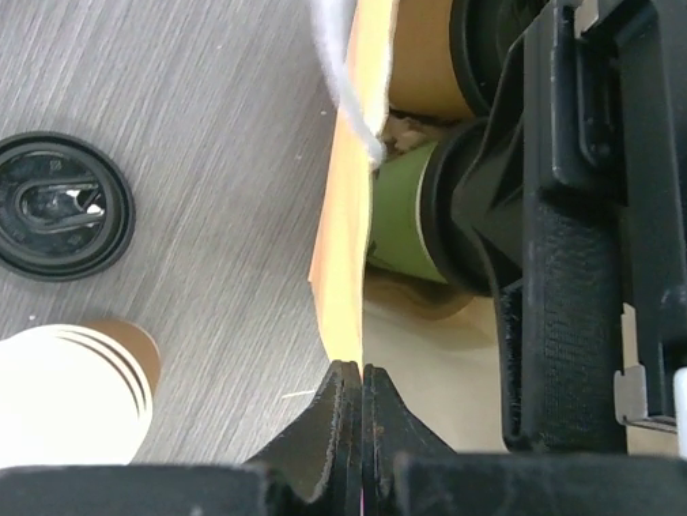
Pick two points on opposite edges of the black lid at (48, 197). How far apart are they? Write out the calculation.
True size ≈ 8.6 cm
Edge pixels: (48, 132), (48, 279)
Size in the image = 279 − 132 = 147 px
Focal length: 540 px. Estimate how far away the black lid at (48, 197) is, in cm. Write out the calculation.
Depth = focal length × true size / size in the image = 540 × 8.6 / 147 = 31.6 cm
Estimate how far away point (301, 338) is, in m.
0.389
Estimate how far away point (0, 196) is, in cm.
29.5
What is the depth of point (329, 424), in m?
0.098
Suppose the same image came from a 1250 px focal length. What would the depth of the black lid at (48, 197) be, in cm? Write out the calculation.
Depth = focal length × true size / size in the image = 1250 × 8.6 / 147 = 73.1 cm
